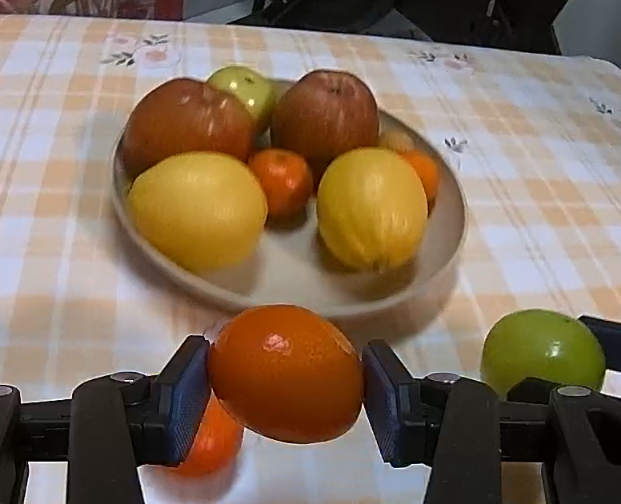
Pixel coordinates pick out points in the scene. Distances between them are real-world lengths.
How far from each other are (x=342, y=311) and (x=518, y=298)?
0.396 ft

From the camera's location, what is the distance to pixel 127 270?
0.933 feet

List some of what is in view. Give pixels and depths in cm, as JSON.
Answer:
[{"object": "bowl", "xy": [442, 245], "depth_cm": 31.9}]

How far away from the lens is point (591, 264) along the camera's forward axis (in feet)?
1.169

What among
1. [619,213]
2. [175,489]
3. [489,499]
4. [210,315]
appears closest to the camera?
[489,499]

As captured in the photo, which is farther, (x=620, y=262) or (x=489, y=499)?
(x=620, y=262)

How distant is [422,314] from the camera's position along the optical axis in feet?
0.995

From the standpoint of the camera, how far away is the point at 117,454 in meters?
0.080

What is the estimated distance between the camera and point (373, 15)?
4.519ft

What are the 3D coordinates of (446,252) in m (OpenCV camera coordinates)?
(0.071, 0.001, 0.309)

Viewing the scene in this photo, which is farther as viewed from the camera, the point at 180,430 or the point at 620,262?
the point at 620,262

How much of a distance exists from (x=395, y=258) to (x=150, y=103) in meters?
0.146

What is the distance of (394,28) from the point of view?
152.6cm

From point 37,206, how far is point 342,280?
0.555 feet

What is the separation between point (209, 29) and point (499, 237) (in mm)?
306

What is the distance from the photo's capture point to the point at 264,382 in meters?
0.139

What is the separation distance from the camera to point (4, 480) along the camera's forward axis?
0.076 m

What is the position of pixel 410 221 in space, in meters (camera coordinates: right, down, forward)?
(0.048, -0.014, 0.284)
